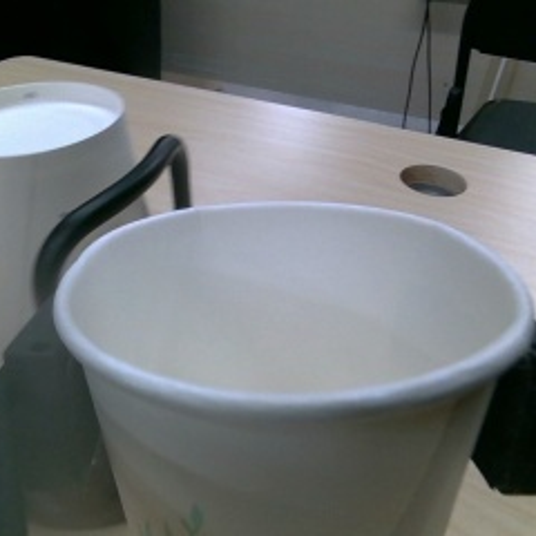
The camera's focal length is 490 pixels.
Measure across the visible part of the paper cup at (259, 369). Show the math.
True size ≈ 5.3 cm
Endpoints: (83, 369), (505, 369)
Size in pixels = 505 - 83 = 422 px
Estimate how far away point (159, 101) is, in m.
0.502
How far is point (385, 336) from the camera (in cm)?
9.6
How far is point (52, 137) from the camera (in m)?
0.125
